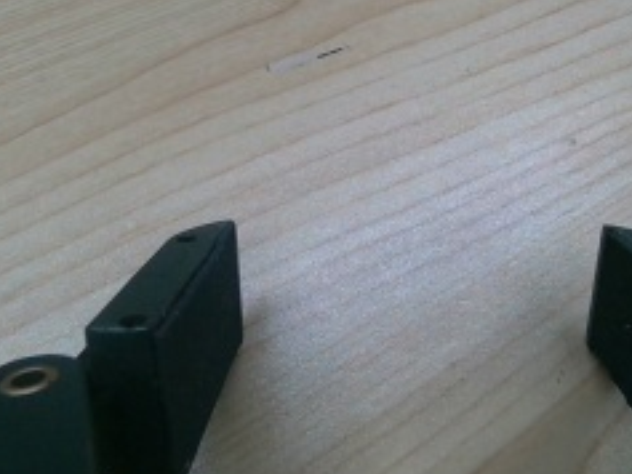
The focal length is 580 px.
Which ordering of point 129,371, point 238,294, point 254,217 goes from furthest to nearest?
point 254,217 > point 238,294 > point 129,371

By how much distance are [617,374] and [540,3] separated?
10.2cm

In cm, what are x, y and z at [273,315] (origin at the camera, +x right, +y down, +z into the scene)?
(-0.8, 1.4, 10.7)

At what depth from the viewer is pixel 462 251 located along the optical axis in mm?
111

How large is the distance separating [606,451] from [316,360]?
0.051m

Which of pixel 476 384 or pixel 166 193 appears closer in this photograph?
pixel 476 384

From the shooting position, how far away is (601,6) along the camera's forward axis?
14.5 centimetres

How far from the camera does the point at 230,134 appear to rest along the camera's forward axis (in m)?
0.130

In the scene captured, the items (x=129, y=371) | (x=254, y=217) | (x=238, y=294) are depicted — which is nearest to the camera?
(x=129, y=371)

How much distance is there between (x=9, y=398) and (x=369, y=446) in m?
0.056

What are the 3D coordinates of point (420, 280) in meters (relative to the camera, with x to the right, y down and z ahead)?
(0.020, 0.008, 0.109)

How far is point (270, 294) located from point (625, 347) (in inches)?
2.39

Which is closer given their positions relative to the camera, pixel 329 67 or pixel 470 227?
pixel 470 227

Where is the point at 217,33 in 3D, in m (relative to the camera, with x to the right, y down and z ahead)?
(-0.024, -0.051, 0.146)

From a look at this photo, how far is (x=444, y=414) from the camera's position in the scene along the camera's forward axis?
3.81 inches

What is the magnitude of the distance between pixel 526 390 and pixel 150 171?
0.087m

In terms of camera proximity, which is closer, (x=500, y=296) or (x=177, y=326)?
(x=177, y=326)

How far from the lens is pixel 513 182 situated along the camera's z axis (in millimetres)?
119

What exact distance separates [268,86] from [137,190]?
3.9 centimetres

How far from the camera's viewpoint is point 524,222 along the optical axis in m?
0.114

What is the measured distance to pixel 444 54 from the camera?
13.8 cm

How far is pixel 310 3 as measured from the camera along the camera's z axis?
0.492 ft

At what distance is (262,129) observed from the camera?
130 millimetres
